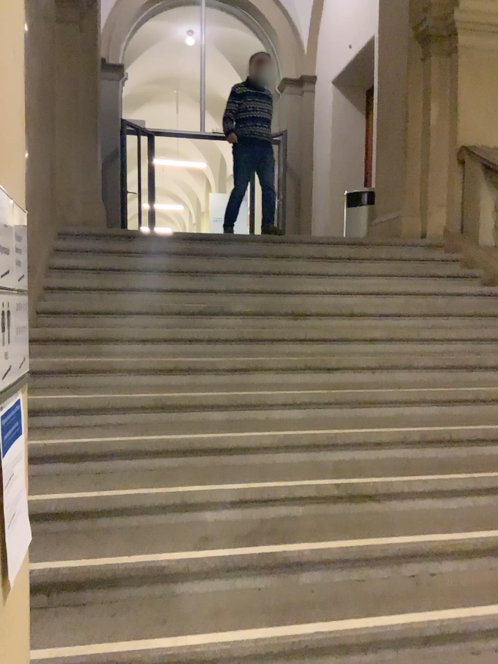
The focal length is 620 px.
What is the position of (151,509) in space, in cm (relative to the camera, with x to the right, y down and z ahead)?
(-41, 75, 261)

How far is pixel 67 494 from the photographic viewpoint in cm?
259

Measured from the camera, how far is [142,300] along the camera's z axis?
4176mm

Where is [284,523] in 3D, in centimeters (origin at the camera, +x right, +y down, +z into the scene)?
(15, 81, 260)

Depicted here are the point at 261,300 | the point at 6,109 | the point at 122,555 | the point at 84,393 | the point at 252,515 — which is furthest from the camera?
the point at 261,300

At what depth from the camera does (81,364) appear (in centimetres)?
348

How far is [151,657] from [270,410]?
5.03ft

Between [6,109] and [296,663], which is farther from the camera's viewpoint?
[296,663]

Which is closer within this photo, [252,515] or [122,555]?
[122,555]

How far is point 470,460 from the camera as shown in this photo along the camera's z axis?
10.0 feet

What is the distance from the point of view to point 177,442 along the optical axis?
119 inches

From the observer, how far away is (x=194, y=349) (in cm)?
372

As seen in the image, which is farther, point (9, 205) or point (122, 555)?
point (122, 555)

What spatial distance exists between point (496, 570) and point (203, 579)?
118 centimetres

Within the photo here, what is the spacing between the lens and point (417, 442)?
3.17 meters

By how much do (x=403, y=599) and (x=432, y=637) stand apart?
0.57 ft

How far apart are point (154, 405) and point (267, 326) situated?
1087 millimetres

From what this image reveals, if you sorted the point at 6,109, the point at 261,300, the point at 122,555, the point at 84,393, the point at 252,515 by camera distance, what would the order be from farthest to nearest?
the point at 261,300 > the point at 84,393 > the point at 252,515 > the point at 122,555 > the point at 6,109

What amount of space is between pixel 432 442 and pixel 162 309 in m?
1.92

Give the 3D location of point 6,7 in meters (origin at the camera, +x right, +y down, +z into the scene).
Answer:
(-0.52, -0.70, 1.34)

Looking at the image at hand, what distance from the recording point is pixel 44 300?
4.02m

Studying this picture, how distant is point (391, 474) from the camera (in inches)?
116

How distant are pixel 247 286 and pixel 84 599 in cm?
275
